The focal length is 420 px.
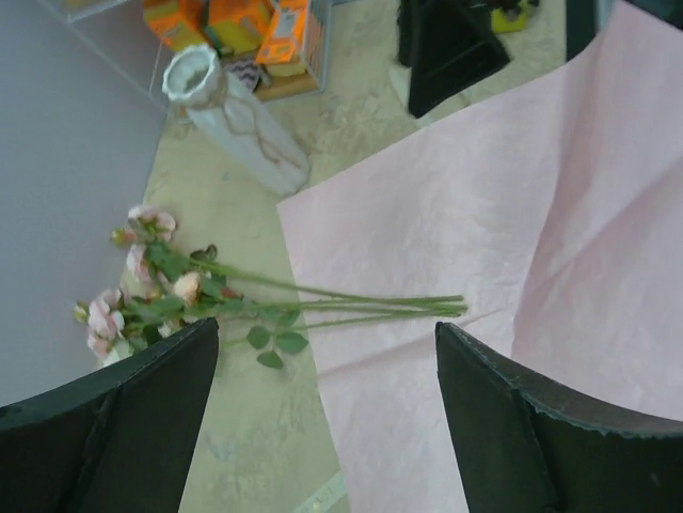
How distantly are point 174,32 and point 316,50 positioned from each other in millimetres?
250

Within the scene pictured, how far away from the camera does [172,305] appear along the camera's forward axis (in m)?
0.572

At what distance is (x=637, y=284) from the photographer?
44.6 centimetres

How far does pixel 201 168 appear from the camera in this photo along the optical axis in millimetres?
734

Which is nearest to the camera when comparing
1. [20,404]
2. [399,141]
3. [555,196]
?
[20,404]

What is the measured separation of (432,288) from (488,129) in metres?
0.234

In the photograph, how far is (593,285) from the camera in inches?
18.32

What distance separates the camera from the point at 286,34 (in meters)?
0.674

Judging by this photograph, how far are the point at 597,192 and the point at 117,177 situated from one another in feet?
2.403

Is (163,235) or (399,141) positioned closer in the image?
(399,141)

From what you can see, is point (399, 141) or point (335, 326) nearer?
point (335, 326)

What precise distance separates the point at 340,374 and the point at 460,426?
436mm

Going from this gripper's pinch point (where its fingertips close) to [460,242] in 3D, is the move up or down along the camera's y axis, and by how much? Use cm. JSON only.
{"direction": "up", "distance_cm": 4.7}

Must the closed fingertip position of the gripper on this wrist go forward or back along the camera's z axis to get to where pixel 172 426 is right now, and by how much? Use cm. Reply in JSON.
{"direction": "back", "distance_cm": 4.1}

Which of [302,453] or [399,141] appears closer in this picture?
[302,453]

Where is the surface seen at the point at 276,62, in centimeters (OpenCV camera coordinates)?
(-11.5, -31.8, 66.6)

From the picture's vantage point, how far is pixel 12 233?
1.864ft

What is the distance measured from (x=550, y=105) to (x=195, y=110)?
0.451 meters

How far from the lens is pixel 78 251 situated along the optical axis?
0.655m

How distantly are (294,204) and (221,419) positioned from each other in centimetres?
32.8

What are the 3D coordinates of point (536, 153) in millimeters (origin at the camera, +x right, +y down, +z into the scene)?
(244, -139, 538)

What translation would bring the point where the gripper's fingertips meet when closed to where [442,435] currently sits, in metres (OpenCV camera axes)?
(0.116, 0.178, 0.329)

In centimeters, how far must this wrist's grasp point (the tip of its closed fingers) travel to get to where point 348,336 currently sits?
40.9

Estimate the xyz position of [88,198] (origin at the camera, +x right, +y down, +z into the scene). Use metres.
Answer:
(-0.421, -0.100, 0.665)

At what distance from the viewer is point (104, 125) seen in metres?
0.687

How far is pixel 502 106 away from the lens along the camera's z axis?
1.881ft

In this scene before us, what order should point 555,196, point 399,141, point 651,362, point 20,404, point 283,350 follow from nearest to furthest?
point 20,404
point 651,362
point 555,196
point 283,350
point 399,141
